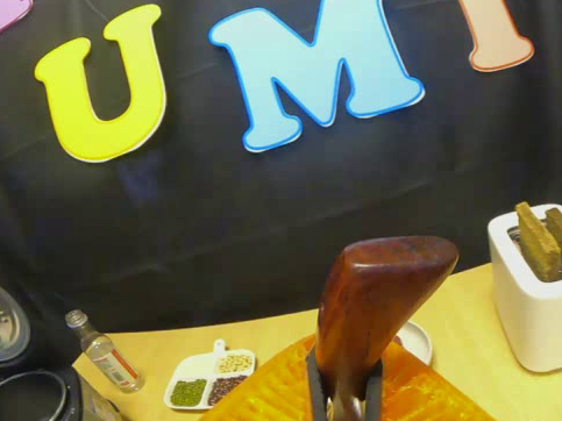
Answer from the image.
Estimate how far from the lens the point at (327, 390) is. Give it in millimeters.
110 mm
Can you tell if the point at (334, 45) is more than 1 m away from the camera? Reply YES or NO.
NO
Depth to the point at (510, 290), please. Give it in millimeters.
384 mm
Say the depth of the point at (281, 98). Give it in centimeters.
71.8 cm
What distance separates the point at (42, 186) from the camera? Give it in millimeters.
781 mm
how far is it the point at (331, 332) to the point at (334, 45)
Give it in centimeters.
70.9 cm
